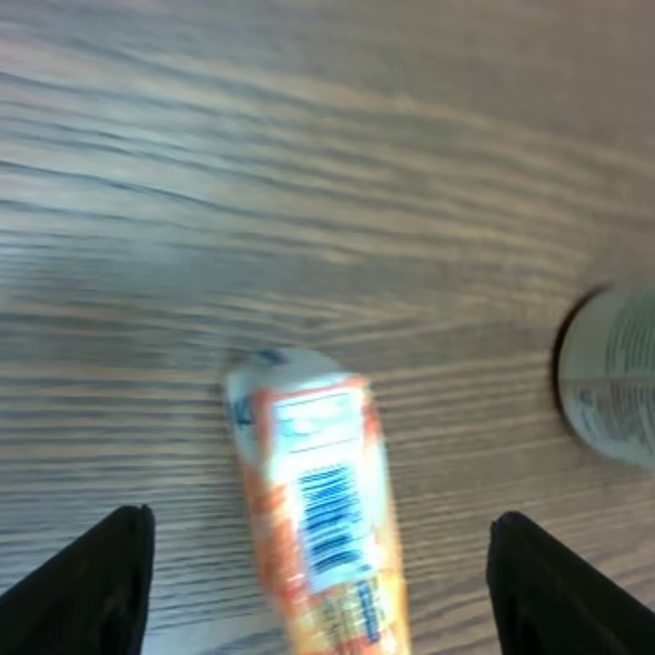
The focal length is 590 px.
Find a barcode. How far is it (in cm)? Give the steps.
Position in the image: (333, 512)
Opposite edges: (321, 469), (343, 581)
Apparent size = √((343 − 321)² + (581 − 469)²) = 114 px
Actual size ≈ 2.6 cm
Depth = focal length × actual size ÷ apparent size = 590 × 2.6 ÷ 114 = 13.5 cm
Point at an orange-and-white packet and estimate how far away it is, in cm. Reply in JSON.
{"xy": [304, 419], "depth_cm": 12.7}
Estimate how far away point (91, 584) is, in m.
0.07
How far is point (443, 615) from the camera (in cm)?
20.4
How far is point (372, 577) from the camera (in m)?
0.13
